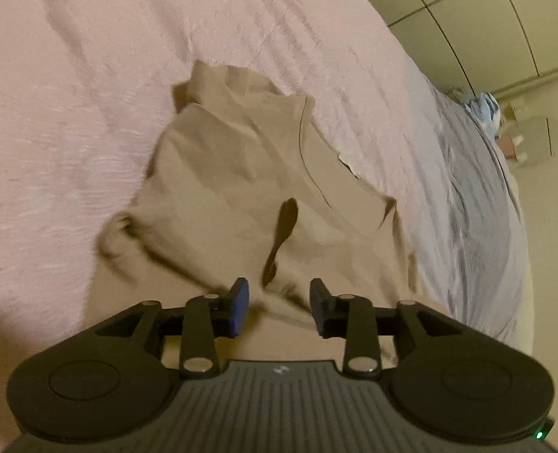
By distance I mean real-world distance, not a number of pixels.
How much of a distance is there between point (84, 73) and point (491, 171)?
1147 mm

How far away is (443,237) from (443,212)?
69 millimetres

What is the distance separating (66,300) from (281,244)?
14.5cm

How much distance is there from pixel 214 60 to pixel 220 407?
25.5 cm

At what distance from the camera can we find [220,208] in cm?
17.8

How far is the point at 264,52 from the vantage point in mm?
263

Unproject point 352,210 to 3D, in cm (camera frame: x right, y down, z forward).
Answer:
(8.3, -1.8, 30.6)

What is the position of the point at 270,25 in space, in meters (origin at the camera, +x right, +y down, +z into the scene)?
(-0.011, -0.251, 0.282)

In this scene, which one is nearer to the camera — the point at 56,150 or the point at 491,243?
the point at 56,150

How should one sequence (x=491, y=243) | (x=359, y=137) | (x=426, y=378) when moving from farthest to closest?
1. (x=491, y=243)
2. (x=359, y=137)
3. (x=426, y=378)

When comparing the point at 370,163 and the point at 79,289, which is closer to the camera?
the point at 79,289

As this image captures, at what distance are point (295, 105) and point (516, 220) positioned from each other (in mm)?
1068

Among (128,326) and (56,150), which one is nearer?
(128,326)

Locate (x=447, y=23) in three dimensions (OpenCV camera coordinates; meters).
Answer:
(1.135, -1.373, 1.240)

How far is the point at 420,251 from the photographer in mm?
441

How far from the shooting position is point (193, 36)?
0.20m

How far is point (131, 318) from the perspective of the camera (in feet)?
0.28

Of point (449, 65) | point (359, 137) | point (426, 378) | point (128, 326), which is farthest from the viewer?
point (449, 65)

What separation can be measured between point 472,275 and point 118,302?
32.75 inches

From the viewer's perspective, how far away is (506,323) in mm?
733

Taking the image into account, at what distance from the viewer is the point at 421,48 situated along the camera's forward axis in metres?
1.48

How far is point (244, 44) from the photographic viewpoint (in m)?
0.24

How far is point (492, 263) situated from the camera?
0.68 meters
